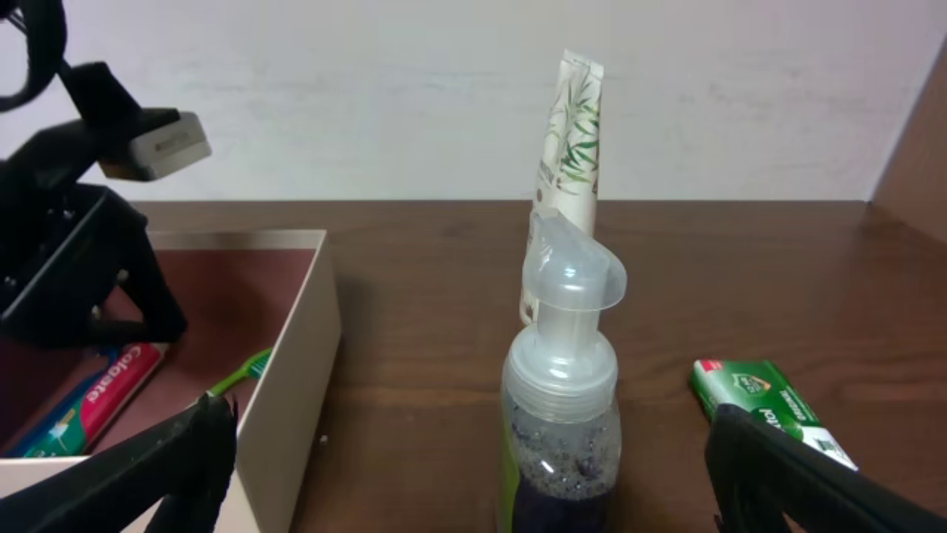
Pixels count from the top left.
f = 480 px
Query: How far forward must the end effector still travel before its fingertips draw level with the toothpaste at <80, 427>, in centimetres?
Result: 14.4 centimetres
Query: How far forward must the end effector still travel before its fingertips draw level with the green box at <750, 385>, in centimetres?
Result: 17.0 centimetres
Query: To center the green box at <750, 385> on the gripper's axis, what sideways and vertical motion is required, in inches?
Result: right 6.9 inches; down 4.8 inches
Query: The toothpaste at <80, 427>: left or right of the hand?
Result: left
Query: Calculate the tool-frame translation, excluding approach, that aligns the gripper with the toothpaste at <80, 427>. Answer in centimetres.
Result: left 23.2 centimetres; down 13.5 centimetres
